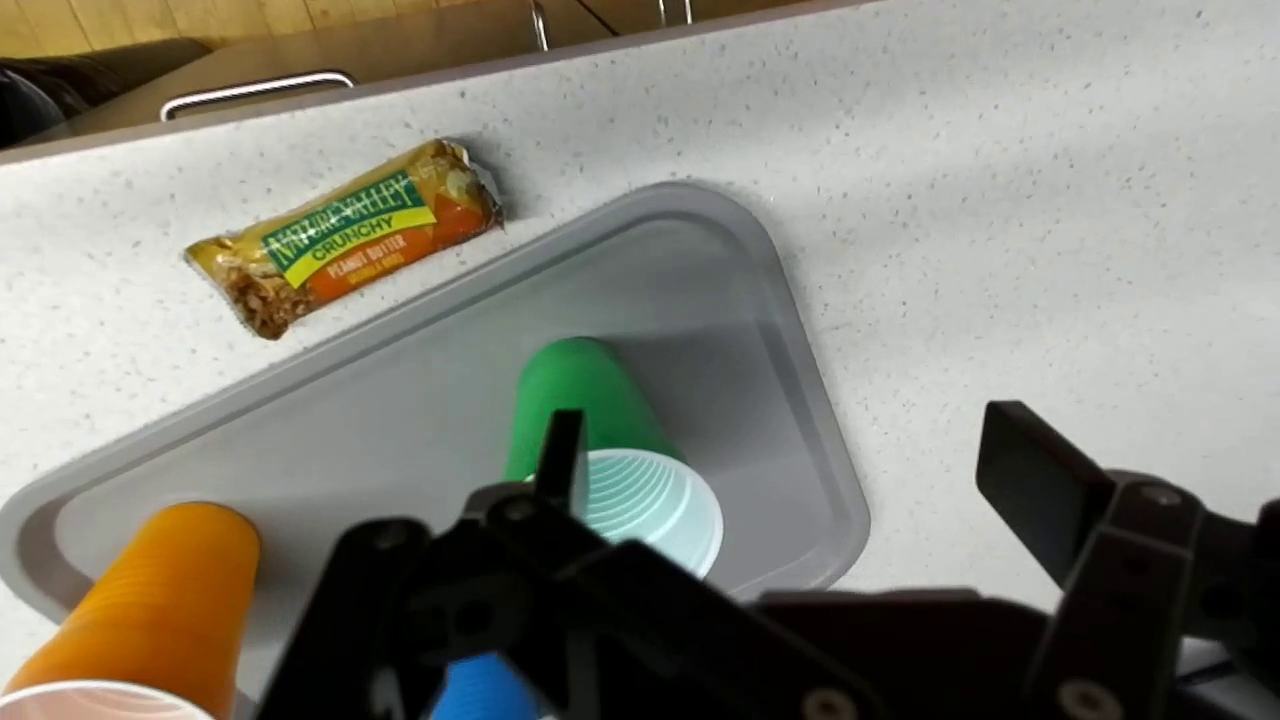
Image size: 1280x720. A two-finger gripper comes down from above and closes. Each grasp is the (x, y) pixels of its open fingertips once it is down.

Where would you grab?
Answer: [[310, 166], [392, 288]]

